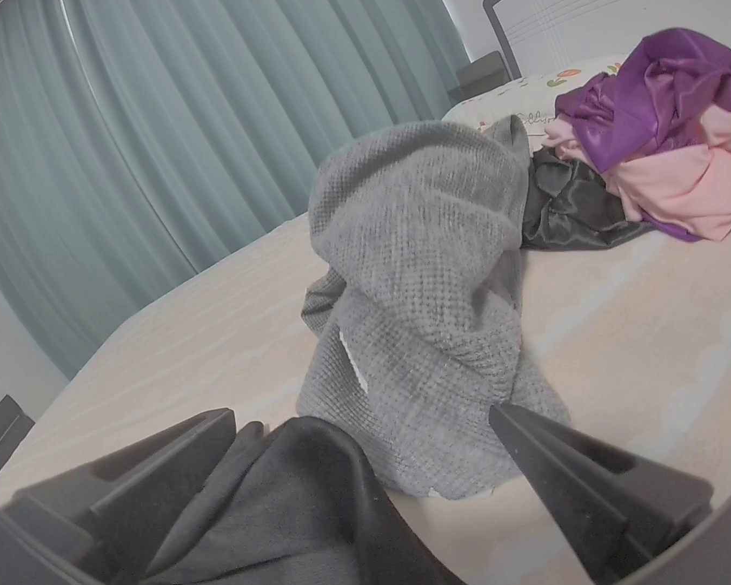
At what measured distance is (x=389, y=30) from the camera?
97.5 centimetres

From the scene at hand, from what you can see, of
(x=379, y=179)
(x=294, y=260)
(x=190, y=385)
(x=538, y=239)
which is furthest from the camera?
(x=294, y=260)

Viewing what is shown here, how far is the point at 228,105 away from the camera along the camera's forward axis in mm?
996

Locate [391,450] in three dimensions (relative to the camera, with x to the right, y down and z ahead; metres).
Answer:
(0.011, 0.065, 0.107)

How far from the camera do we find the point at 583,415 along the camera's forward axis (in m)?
0.097

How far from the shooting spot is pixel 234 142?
3.527 feet

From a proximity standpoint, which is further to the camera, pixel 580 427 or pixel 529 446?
pixel 580 427

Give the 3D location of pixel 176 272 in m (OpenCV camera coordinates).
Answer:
(-0.985, -0.093, 1.282)

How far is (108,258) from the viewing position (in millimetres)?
1183

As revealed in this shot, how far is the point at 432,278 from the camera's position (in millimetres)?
107

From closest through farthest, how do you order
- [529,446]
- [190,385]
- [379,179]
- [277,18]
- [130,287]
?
[529,446] < [379,179] < [190,385] < [277,18] < [130,287]

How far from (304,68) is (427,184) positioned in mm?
1269

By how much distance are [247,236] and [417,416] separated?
53.16 inches

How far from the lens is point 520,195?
0.629 feet

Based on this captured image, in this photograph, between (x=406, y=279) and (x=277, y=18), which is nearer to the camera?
(x=406, y=279)

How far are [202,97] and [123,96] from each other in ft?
1.441

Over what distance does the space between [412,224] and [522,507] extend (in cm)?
12.5

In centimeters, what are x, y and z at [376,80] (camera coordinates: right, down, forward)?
(5.8, -95.6, 106.8)

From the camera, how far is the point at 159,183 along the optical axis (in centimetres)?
108.5

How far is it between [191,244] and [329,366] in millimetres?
1405

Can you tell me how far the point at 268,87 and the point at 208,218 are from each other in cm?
66.5

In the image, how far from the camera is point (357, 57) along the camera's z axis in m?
0.996
